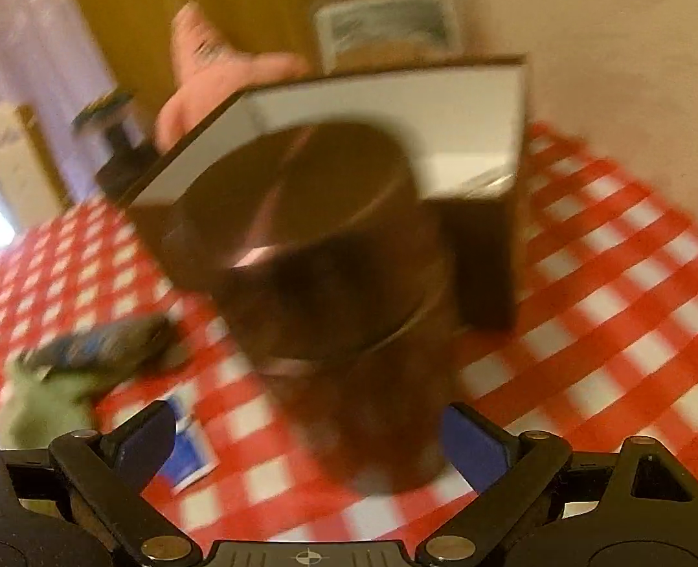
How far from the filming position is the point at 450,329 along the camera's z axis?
0.224 m

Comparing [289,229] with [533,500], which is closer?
[533,500]

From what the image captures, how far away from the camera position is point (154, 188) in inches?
17.47

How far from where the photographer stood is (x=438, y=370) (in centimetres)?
22.1

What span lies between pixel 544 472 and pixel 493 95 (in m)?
0.449

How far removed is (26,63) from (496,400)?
1630 mm

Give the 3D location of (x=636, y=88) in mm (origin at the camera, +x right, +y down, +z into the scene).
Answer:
(275, -183, 373)

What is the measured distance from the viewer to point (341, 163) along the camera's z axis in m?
0.184

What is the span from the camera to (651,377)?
0.912ft

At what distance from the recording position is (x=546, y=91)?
0.520 m

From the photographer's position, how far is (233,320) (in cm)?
18.0

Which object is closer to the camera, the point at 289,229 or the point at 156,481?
the point at 289,229

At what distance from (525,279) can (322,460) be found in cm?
22.0

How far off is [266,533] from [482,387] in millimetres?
170

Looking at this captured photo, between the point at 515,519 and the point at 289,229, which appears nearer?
the point at 515,519

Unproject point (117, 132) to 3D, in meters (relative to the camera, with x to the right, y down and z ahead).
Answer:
(-0.317, -0.213, 0.597)

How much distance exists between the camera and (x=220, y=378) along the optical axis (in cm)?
38.3

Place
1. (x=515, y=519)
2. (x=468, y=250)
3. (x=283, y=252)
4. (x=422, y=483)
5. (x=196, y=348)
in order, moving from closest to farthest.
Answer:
(x=515, y=519) → (x=283, y=252) → (x=422, y=483) → (x=468, y=250) → (x=196, y=348)

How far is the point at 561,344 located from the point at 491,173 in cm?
22.5

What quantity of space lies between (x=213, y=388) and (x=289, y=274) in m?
0.253

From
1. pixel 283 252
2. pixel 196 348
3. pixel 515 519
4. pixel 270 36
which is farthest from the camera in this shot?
pixel 270 36

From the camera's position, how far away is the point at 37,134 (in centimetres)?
91.8

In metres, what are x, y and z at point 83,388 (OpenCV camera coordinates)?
(-0.238, 0.095, 0.384)
